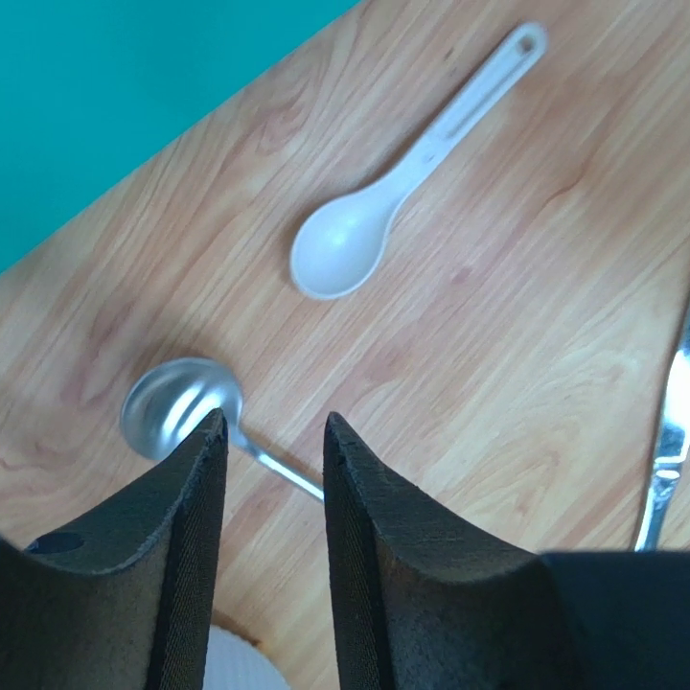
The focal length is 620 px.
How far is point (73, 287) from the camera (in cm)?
24.7
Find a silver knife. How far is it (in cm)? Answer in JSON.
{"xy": [688, 379], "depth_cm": 28.7}
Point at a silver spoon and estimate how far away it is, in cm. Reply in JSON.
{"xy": [190, 386], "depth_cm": 24.1}
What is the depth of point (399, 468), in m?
0.286
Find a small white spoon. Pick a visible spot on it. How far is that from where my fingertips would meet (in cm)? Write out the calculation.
Where the fingertips would meet: at (275, 430), depth ≈ 14.9 cm
Small white spoon: at (343, 233), depth ≈ 24.2 cm
Ahead = object depth - fingertip depth = 24.2 - 14.9 = 9.3 cm
Right of the fingertips ≈ 2.6 cm
Down from the fingertips ≈ -6.5 cm
Distance = √(ahead² + right² + down²) = √(9.3² + 2.6² + (-6.5)²) = 11.6 cm
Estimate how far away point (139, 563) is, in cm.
6.4
